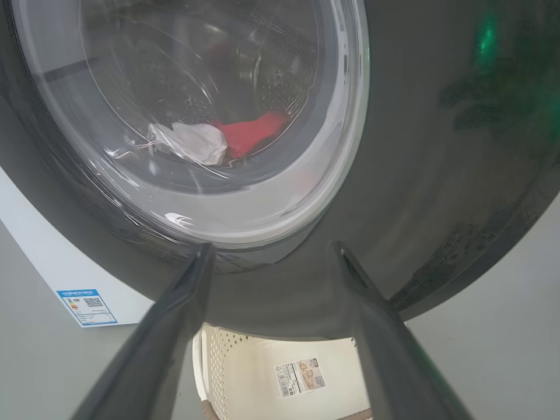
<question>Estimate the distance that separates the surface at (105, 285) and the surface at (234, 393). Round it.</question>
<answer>About 29 cm, straight-line.</answer>
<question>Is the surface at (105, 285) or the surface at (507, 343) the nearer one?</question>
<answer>Pretty sure it's the surface at (105, 285).</answer>
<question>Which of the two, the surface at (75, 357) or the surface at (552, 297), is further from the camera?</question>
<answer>The surface at (552, 297) is the more distant one.</answer>
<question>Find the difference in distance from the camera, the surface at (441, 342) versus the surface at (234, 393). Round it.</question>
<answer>Roughly 10 cm farther from the camera.</answer>
